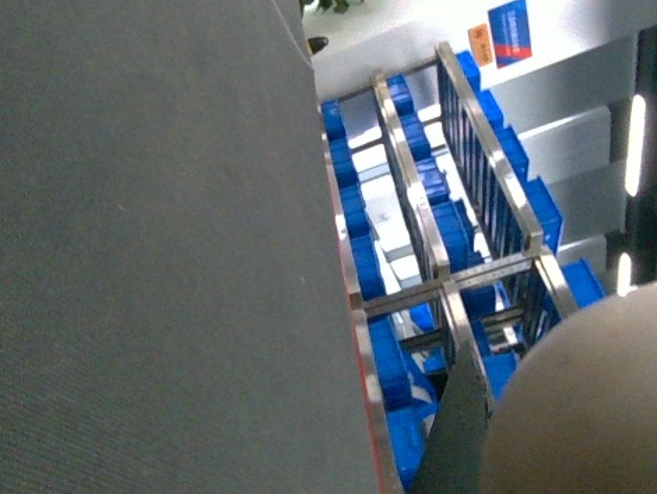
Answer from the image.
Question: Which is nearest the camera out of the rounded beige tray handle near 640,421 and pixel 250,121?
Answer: the rounded beige tray handle near 640,421

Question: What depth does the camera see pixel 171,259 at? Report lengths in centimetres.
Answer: 45.9 cm

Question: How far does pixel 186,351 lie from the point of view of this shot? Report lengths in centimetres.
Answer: 44.4 cm

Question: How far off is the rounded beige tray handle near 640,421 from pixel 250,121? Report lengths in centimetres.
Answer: 50.9 cm

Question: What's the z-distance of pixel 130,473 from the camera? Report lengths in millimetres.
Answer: 321 mm

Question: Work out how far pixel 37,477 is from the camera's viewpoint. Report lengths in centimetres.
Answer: 25.6 cm

